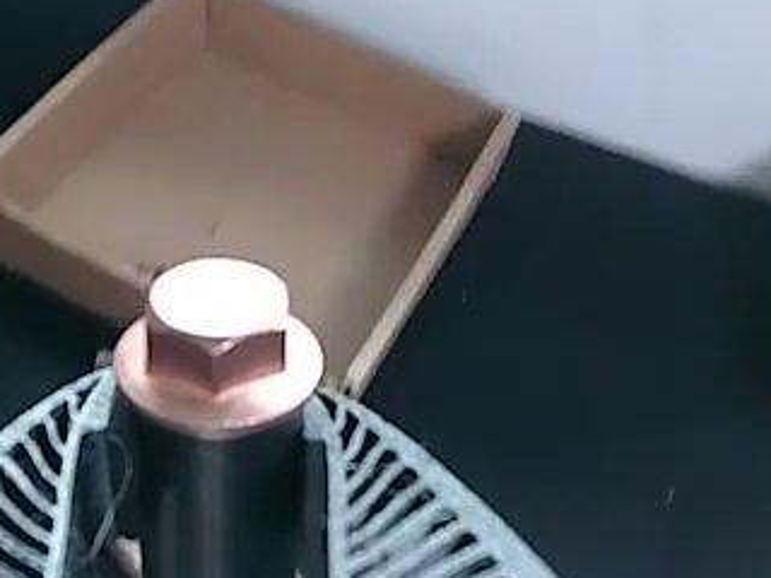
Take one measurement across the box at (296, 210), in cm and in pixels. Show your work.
Real size ≈ 16.4 cm
Endpoints: (45, 95), (433, 273)
Size in the image = √((433 − 45)² + (273 − 95)²) = 427 px
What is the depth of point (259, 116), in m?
0.48
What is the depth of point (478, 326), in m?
0.44
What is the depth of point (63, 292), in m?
0.40
